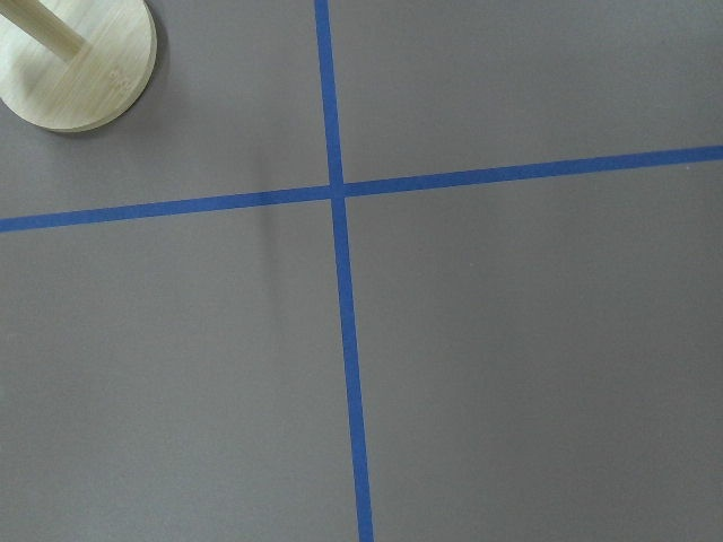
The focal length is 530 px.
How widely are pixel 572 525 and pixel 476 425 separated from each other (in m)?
0.093

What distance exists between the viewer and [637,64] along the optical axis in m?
0.370

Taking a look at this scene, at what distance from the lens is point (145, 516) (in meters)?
0.381

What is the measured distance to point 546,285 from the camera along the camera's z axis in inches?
14.48

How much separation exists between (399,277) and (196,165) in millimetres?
172

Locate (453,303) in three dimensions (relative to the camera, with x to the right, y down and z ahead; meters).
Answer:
(0.065, 0.021, 0.372)

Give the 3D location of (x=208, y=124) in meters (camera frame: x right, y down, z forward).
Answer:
(-0.115, -0.111, 0.392)

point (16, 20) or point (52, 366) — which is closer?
point (16, 20)

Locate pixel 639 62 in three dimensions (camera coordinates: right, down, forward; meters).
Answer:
(0.196, -0.150, 0.370)

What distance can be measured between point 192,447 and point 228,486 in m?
0.038

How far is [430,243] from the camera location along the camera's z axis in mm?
375

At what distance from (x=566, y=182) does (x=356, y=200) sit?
149 millimetres

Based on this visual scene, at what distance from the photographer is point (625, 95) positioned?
0.370m

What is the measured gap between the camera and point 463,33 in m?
0.381

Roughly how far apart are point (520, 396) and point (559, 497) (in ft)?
0.238

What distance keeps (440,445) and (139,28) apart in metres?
0.374

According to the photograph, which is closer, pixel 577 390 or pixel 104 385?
pixel 577 390

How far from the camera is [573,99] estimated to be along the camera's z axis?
1.222 ft

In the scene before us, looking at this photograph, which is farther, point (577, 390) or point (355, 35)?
point (355, 35)

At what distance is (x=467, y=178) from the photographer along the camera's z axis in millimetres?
375

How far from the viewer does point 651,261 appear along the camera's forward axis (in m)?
0.363
